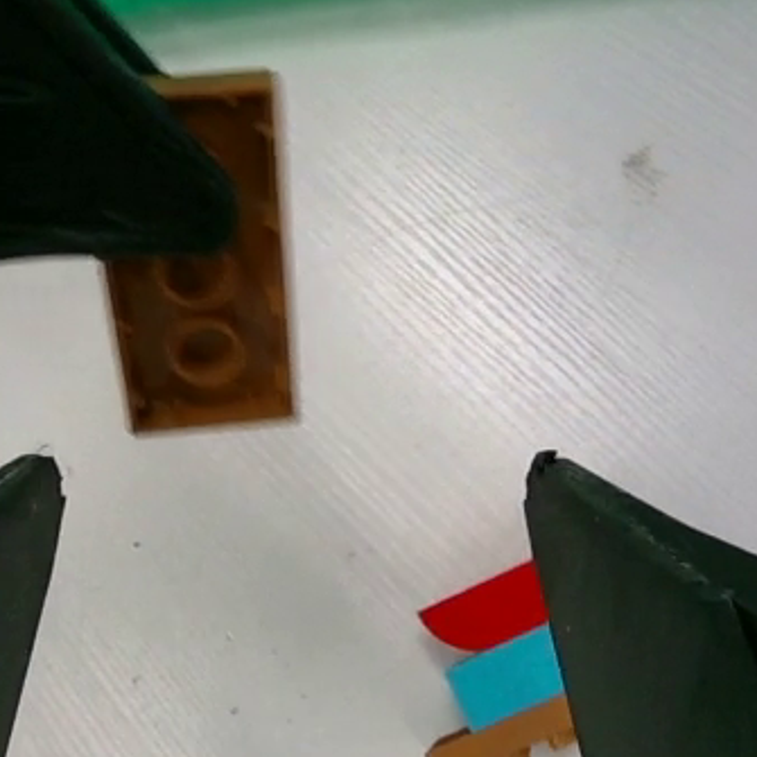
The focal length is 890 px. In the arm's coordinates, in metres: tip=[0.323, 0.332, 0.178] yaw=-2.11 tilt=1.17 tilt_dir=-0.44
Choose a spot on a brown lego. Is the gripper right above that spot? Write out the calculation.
Brown lego: pixel (202, 342)
Where the gripper would land: (416, 555)
Error right in the picture ≈ -0.015 m
Error up in the picture ≈ 0.025 m
Picture right, in the arm's axes = (cos(yaw), sin(yaw)) = (cos(-2.11), sin(-2.11)) = (-0.513, -0.858)
Picture up, in the arm's axes = (-sin(yaw), cos(yaw)) = (0.858, -0.513)
Move = error right × picture right + error up × picture up = -0.015 × (-0.513, -0.858) + 0.025 × (0.858, -0.513) = (0.029, 0.000) m
New position = tip + move = (0.323, 0.332) + (0.029, 0.000) = (0.352, 0.332) m
Length of the move = √(0.029² + 0.000²) = 0.029 m
Lined up (within 0.02 m)? 0.029 ≥ 0.02, so no
